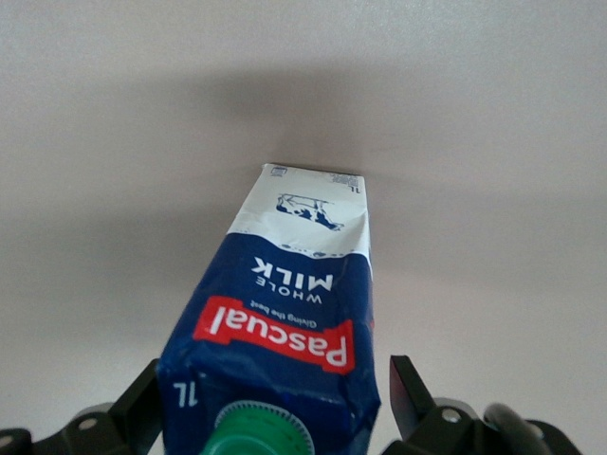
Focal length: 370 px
What's the z-distance of the surface at x=590, y=343 from the camera (centimetres)? Leave out the unit.
32.5
What's the z-distance of the surface at x=304, y=389 from the camera (centimetres)? Leave out the unit.
10.7
What's the z-distance of the surface at x=299, y=88 from the camera (centimetres)? Leave out the unit.
24.9
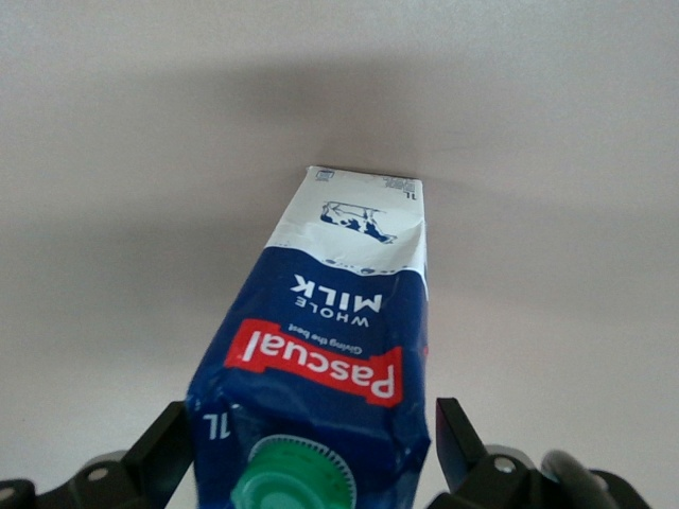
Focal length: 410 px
What's the z-distance of the surface at x=347, y=341 from the camera (centimetres)? Leave out the unit.
13.7
What's the z-distance of the surface at x=429, y=288 from the camera (centimetres)? Leave out the unit.
30.5
What's the z-distance of the surface at x=520, y=287 from the camera (centimetres)? Leave out the unit.
29.7
